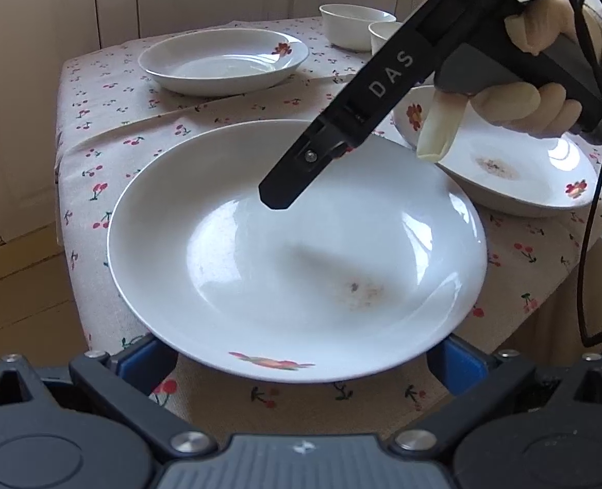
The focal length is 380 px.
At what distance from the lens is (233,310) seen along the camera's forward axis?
0.164m

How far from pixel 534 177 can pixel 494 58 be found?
0.572 ft

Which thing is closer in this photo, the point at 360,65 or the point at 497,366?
the point at 497,366

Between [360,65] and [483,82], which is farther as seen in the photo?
[360,65]

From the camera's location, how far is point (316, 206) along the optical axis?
0.209 metres

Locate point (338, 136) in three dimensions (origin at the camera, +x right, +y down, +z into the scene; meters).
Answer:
(0.015, -0.041, 0.144)

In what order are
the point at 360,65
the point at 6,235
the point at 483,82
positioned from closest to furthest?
the point at 483,82 → the point at 360,65 → the point at 6,235

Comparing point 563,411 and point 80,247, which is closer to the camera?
point 563,411

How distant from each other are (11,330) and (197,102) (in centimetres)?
79.7

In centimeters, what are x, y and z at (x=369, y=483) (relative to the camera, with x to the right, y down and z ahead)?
(1.0, 3.7, 5.0)

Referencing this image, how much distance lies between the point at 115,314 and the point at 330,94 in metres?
0.294

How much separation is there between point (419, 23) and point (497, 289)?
0.148 metres

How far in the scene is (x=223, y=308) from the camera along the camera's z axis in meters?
0.165

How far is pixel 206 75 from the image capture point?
385 mm

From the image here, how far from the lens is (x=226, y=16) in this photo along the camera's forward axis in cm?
76.6

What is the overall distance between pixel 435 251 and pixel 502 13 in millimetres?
120

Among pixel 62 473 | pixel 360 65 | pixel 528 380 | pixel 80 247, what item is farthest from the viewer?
pixel 360 65

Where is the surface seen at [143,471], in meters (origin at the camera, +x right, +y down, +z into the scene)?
(-0.026, 0.037, 0.051)

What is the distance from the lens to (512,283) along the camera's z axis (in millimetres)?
201

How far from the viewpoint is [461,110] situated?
0.584ft

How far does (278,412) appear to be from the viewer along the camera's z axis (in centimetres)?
14.6

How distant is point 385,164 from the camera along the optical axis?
0.211m

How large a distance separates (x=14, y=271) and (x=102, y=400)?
1.048 metres
